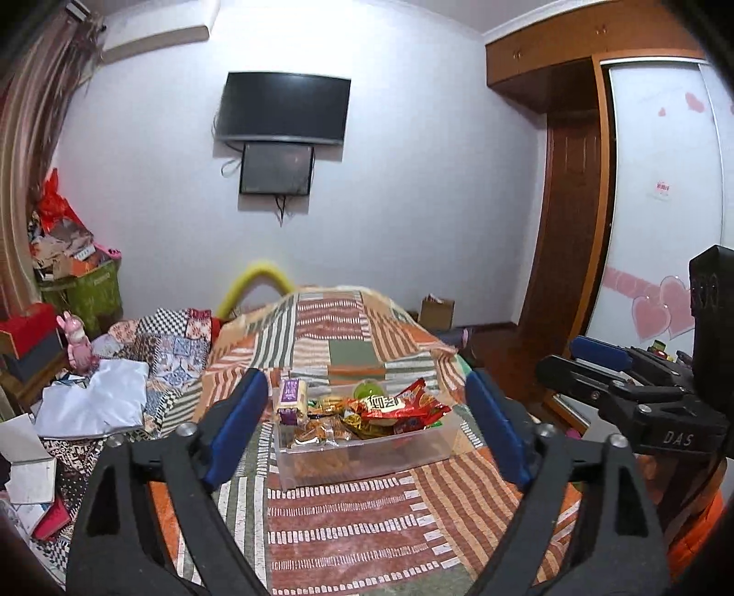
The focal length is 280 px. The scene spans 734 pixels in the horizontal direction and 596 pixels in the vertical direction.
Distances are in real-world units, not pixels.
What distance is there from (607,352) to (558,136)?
2.465 m

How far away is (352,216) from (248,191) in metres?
0.625

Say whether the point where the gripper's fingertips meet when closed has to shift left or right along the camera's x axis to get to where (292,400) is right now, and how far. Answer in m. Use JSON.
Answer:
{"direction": "left", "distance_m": 0.100}

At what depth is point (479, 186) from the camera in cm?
183.0

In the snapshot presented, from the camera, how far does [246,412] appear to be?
0.304ft

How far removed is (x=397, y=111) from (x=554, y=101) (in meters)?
1.289

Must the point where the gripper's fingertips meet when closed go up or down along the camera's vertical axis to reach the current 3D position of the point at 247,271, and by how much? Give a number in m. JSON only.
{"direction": "up", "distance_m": 0.178}

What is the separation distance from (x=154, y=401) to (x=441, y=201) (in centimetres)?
187.0

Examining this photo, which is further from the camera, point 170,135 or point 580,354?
point 170,135

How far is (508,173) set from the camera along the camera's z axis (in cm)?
187.5

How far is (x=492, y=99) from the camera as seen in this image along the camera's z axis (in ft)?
5.328

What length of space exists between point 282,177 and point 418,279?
1111mm

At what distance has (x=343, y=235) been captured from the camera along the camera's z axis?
166.5 centimetres

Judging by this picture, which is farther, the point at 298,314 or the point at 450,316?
the point at 450,316

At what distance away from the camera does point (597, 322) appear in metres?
1.048

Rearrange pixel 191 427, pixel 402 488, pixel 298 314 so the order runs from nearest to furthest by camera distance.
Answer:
pixel 191 427, pixel 402 488, pixel 298 314

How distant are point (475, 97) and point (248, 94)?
5.084 feet

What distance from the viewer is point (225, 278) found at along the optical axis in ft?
4.981

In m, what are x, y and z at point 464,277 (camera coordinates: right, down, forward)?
(0.727, -0.141, 2.042)

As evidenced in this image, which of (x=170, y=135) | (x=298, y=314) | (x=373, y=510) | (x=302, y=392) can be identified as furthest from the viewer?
(x=170, y=135)

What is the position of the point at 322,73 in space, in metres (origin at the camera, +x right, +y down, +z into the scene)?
(-0.271, -1.331, 1.278)

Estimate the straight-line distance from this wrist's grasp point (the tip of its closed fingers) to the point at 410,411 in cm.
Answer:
25.2

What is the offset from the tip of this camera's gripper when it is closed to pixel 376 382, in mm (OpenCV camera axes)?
(18, 141, 428)

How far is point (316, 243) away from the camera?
64.11 inches

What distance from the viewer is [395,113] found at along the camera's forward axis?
149.1cm

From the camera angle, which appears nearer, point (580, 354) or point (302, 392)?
point (580, 354)

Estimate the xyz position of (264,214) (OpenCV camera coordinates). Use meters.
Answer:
(-0.589, -0.465, 1.480)
